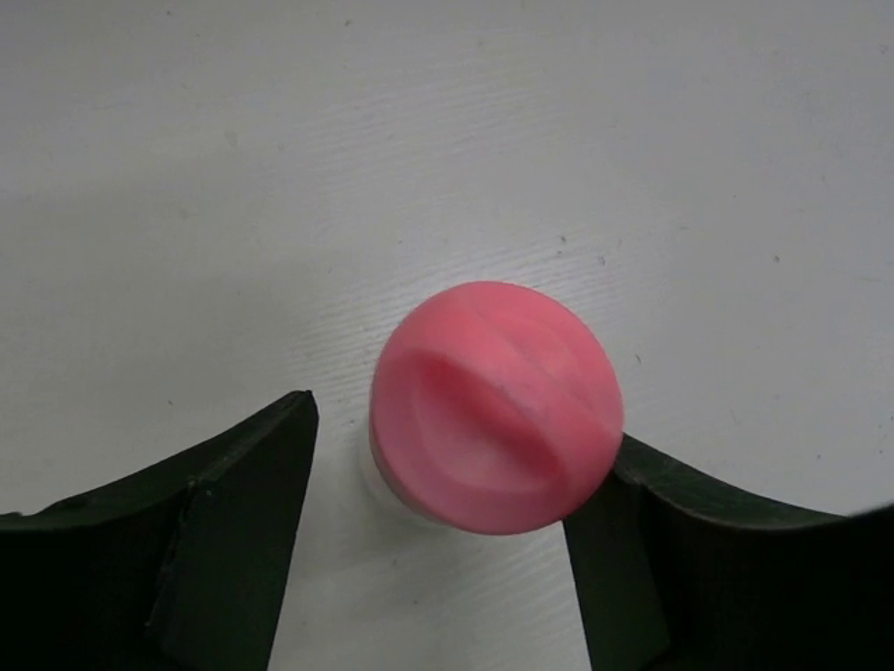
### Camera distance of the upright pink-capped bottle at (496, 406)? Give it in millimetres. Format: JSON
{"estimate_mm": 75}

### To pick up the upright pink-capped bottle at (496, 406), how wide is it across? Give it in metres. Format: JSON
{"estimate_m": 0.039}

